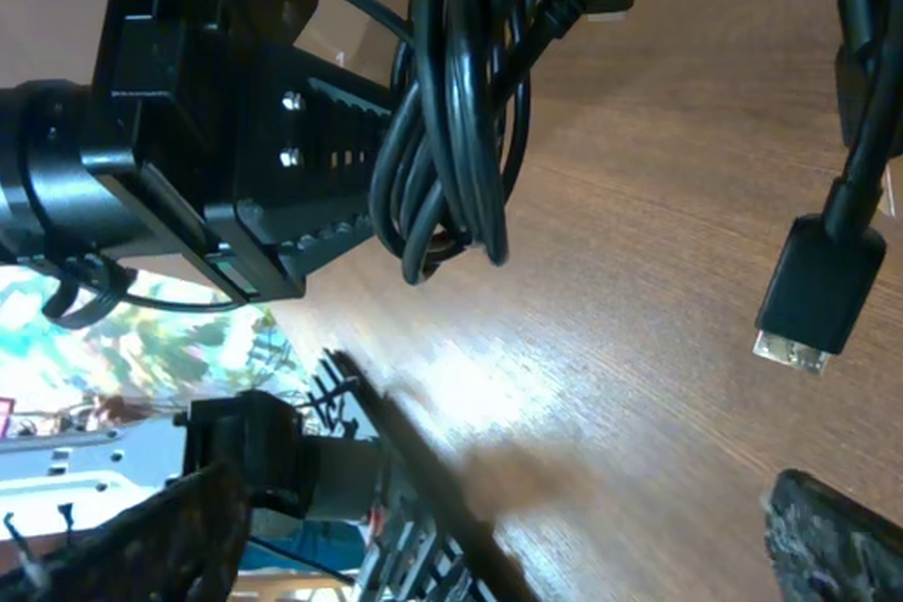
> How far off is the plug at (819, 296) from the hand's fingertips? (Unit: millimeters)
About 61mm
